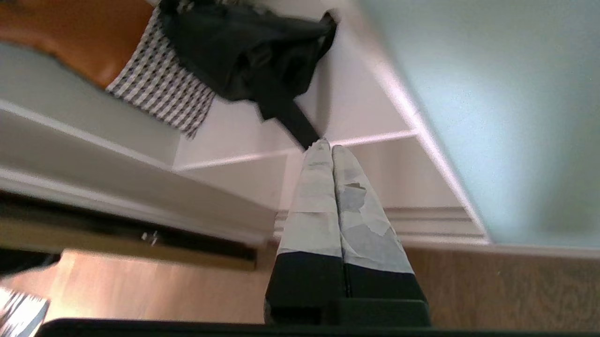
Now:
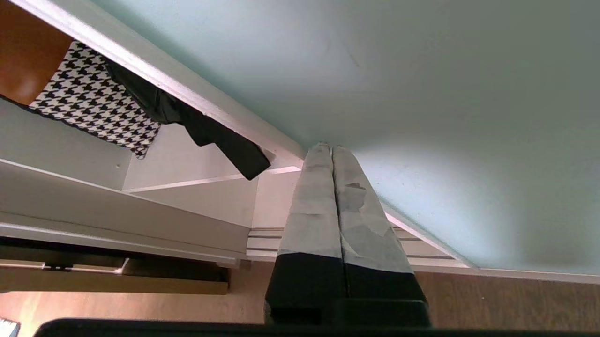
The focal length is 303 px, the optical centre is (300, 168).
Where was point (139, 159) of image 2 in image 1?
[188, 140]
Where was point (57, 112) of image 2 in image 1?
[127, 94]
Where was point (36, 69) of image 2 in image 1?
[115, 55]
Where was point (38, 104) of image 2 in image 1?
[113, 87]
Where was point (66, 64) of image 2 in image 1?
[140, 51]
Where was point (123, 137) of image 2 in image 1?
[178, 118]
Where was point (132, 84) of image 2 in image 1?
[203, 67]
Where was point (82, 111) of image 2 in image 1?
[148, 93]
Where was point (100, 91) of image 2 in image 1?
[165, 74]
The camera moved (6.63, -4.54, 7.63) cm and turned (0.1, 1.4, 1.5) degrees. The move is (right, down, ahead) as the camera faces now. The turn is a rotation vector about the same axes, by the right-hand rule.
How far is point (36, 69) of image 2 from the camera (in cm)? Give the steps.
Match in image 1: (115, 55)
Lens distortion: small
With the camera's turn undone = (115, 55) rotated by (-0.1, -1.4, -1.5) degrees = (102, 59)
Disparity in x = 102 - 36 = 66 px
Pixels from centre = 102 - 300 = -198 px
Depth = (focal length * move right - pixels from centre * move ahead) / disparity = (303 * 6.63 - (-198) * 7.63) / 66 = (2008.89 - (-1510.74)) / 66 = 3519.63 / 66 = 53.3 cm
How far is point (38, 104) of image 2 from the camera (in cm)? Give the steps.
Match in image 1: (113, 87)
Lens distortion: small
With the camera's turn undone = (113, 87) rotated by (-0.1, -1.4, -1.5) degrees = (101, 91)
Disparity in x = 101 - 38 = 63 px
Pixels from centre = 101 - 300 = -199 px
Depth = (focal length * move right - pixels from centre * move ahead) / disparity = (303 * 6.63 - (-199) * 7.63) / 63 = (2008.89 - (-1518.37)) / 63 = 3527.26 / 63 = 56.0 cm
